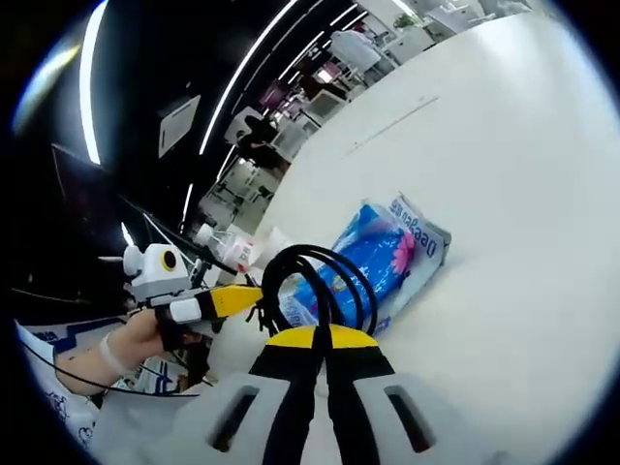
Of the spot at x=312, y=236 and the spot at x=158, y=320, the one sitting further away is the spot at x=312, y=236.
The spot at x=376, y=126 lies at roughly 0.433 m from the camera.
The z-distance from the camera to the spot at x=296, y=230 is 0.454 m.
Taking depth into account, the spot at x=376, y=126 and the spot at x=423, y=121 are 0.168 m apart.
Taking depth into account, the spot at x=296, y=230 and the spot at x=220, y=169 are 5.748 m apart.
Of the spot at x=423, y=121 and the spot at x=344, y=79, the more remote from the camera is the spot at x=344, y=79.
In this image, the depth of the spot at x=220, y=169 is roughly 5.128 m.
Taking depth into account, the spot at x=312, y=236 and the spot at x=158, y=320 are 0.288 m apart.
